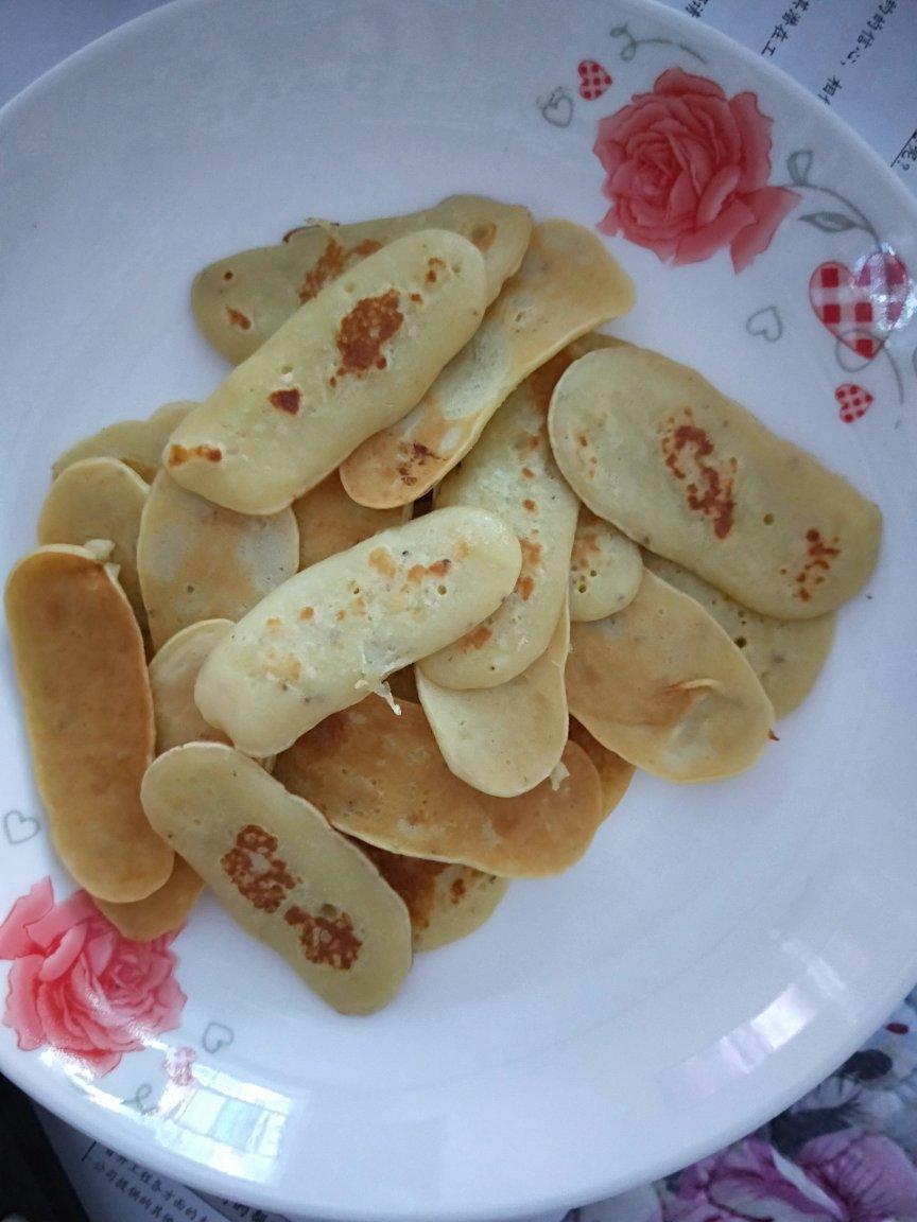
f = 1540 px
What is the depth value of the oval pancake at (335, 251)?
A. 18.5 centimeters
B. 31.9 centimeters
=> B
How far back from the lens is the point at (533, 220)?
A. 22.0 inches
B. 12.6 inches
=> B
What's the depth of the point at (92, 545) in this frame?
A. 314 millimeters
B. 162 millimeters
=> A
